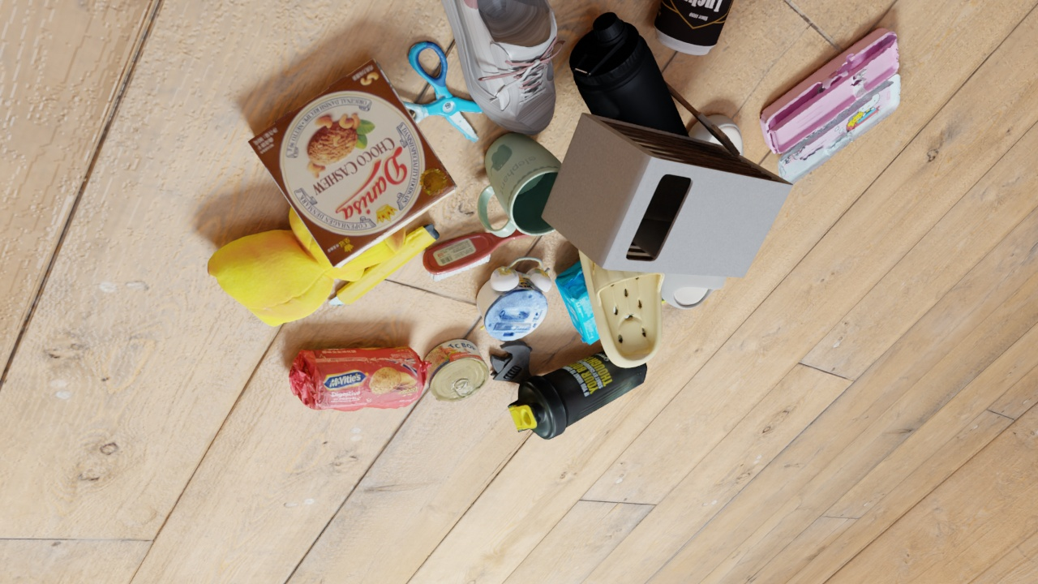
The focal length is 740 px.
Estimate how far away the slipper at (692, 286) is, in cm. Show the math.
Opposite edges: (721, 114), (686, 310)
Physical size across the line of sight ≈ 25.9 cm
Size in the image = √((721 - 686)² + (310 - 114)²) = 199 px
Depth = focal length × physical size / size in the image = 740 × 25.9 / 199 = 96.3 cm
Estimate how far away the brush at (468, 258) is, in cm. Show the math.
Opposite edges: (427, 271), (525, 234)
Physical size across the line of sight ≈ 12.9 cm
Size in the image = √((525 - 427)² + (271 - 234)²) = 105 px
Depth = focal length × physical size / size in the image = 740 × 12.9 / 105 = 90.9 cm
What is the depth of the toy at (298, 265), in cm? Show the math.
Opposite edges: (269, 325), (401, 231)
Physical size across the line of sight ≈ 17.3 cm
Size in the image = √((401 - 269)² + (325 - 231)²) = 162 px
Depth = focal length × physical size / size in the image = 740 × 17.3 / 162 = 79.0 cm
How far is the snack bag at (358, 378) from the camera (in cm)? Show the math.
Opposite edges: (289, 380), (427, 377)
Physical size across the line of sight ≈ 17.6 cm
Size in the image = √((427 - 289)² + (380 - 377)²) = 138 px
Depth = focal length × physical size / size in the image = 740 × 17.6 / 138 = 94.4 cm
